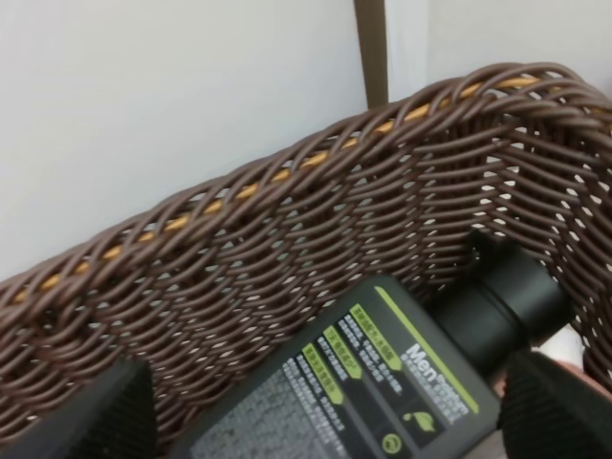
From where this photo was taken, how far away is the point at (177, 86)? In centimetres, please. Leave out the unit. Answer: 28.0
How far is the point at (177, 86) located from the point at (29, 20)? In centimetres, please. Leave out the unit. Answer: 7.0
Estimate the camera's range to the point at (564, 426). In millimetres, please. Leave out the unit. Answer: 98
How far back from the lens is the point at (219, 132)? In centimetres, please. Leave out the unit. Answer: 30.0
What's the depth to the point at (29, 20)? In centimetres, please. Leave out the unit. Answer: 22.8
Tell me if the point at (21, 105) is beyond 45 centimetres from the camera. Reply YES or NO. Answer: NO.
